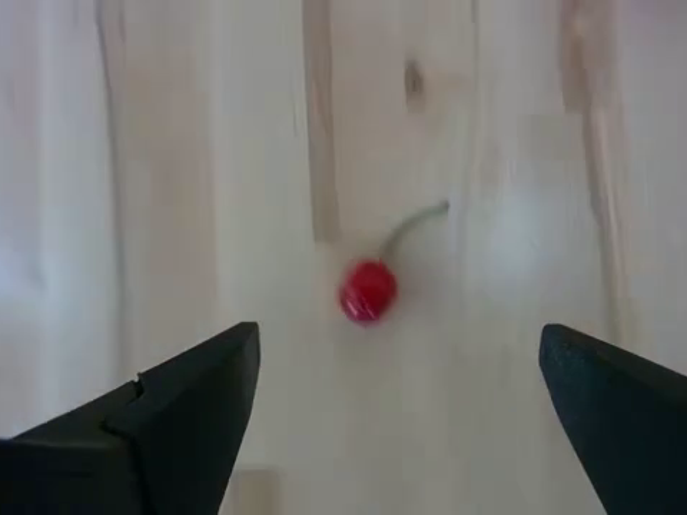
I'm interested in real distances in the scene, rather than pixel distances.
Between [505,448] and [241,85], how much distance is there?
189 millimetres

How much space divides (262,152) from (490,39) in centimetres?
10.7

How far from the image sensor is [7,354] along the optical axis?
215 mm

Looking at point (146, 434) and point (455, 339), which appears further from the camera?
point (455, 339)

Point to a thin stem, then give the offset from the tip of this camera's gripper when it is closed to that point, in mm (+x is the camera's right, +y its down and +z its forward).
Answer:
[417,219], offset (16, -36, 82)

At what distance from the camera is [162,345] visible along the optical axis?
20.4cm

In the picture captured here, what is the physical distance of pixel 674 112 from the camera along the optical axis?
178mm

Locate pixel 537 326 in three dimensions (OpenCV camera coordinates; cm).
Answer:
(7.7, 2.8, 18.1)

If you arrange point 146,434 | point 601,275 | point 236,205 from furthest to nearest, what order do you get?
point 236,205 > point 601,275 > point 146,434

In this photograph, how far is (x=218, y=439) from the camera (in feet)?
0.272

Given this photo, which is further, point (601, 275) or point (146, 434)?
point (601, 275)

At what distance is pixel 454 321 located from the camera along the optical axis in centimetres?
18.6

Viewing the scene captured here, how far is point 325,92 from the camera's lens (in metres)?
0.200

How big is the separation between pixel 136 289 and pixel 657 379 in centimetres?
19.6

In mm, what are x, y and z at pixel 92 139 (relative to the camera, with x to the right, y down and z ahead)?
(-115, -54, 216)

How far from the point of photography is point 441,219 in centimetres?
18.9

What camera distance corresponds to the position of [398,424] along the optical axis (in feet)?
0.612
